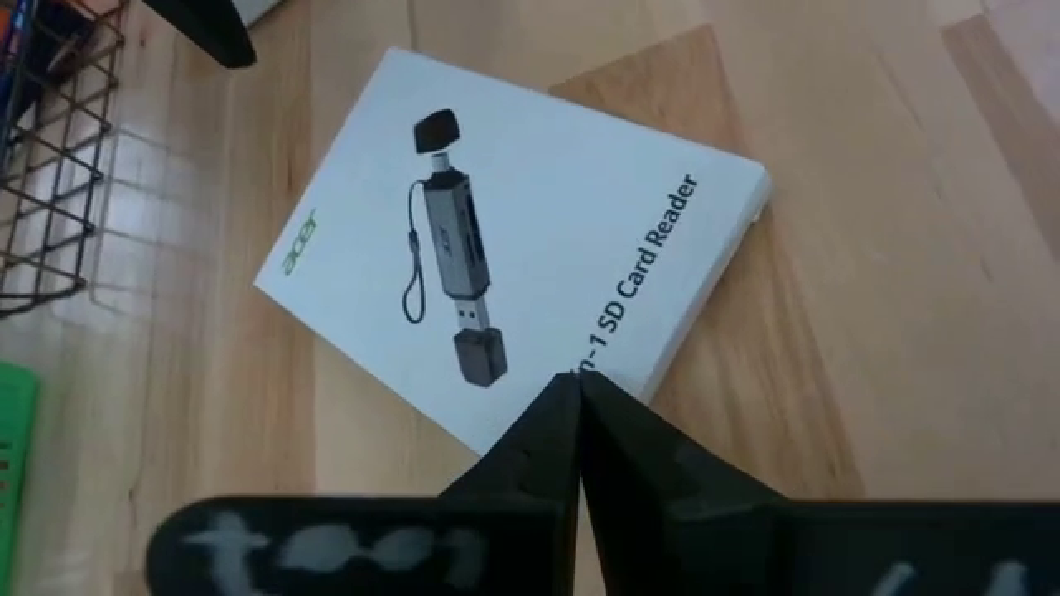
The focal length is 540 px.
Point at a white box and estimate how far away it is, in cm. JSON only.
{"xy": [616, 207], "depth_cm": 12.1}
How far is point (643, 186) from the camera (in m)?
0.120
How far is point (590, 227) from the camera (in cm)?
12.2
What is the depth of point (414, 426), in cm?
14.3
